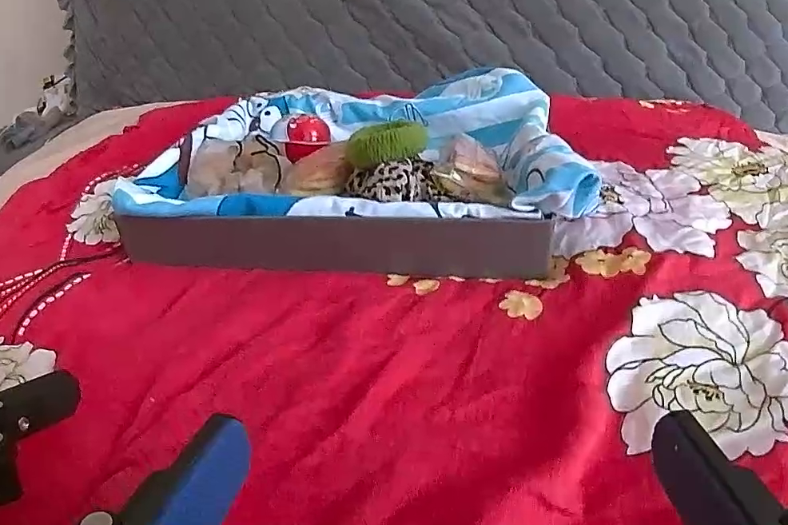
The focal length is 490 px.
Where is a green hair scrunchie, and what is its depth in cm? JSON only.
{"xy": [387, 140], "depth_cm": 30.7}
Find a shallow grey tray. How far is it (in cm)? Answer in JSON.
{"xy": [338, 250], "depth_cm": 27.9}
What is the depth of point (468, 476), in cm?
16.6
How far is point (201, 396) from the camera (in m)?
0.200
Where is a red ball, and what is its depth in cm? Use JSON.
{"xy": [305, 132], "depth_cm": 39.2}
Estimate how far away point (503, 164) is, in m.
0.398
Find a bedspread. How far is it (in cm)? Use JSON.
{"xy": [459, 372], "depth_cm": 21.4}
